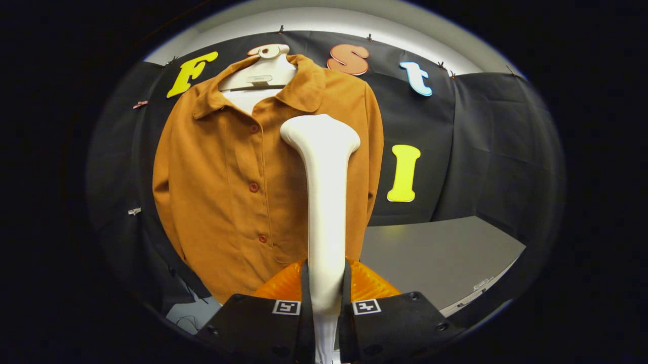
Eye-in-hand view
[request] Is the separation between the spot at (224, 167) and the camera under 10 cm?
[reply] no
[request] What's the extra depth of the spot at (460, 178) beyond the garment steamer seen at (324, 202) (centimetres)? Leave out the unit.
[reply] 62.0
[request] Which is nearest the camera out of the small square marker seen at (286, 307) and the shirt seen at (223, 192)?
[reply] small square marker
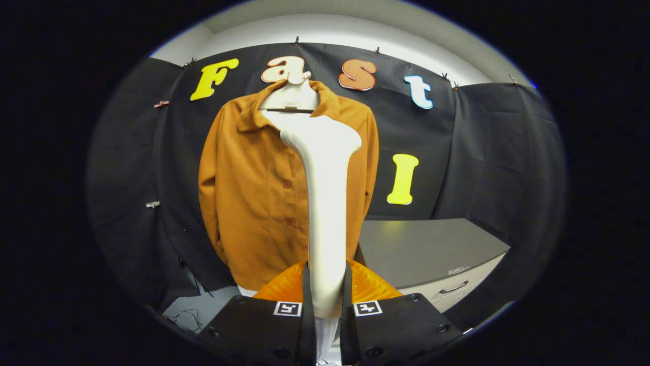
[request] Is the separation between the spot at (269, 261) and the camera under 80 cm?
[reply] yes
[request] Which is nearest the camera out of the spot at (332, 225) and the spot at (389, 183)?
[reply] spot at (332, 225)
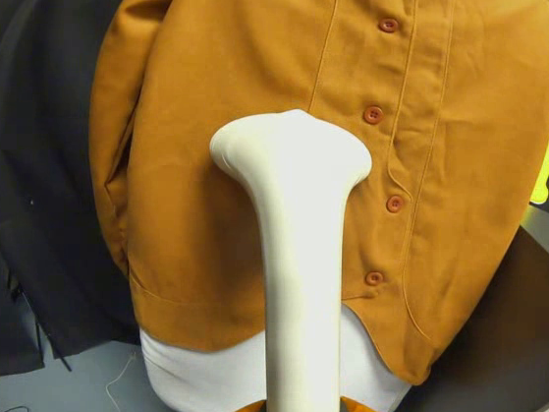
[request] Is the separation between the buttons seen at (372, 114) and the camera under 10 cm?
[reply] no
[request] Which is nearest the camera out of the steamer seen at (300, 291) and the shirt seen at (279, 75)?
[reply] steamer
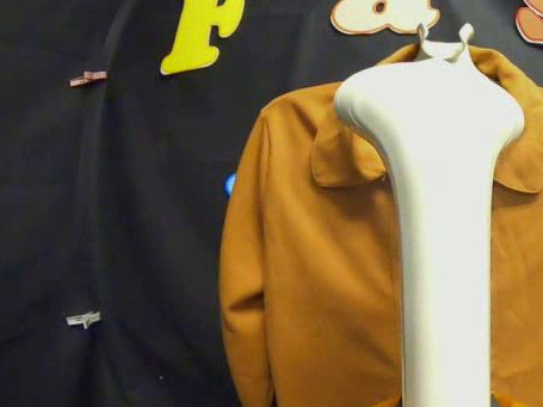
[request] Is the separation between the spot at (176, 358) and the camera under 40 cm?
[reply] no
[request] Which is nearest the camera out of the spot at (196, 320) and the smooth white plastic garment steamer seen at (442, 260)?
[reply] smooth white plastic garment steamer seen at (442, 260)
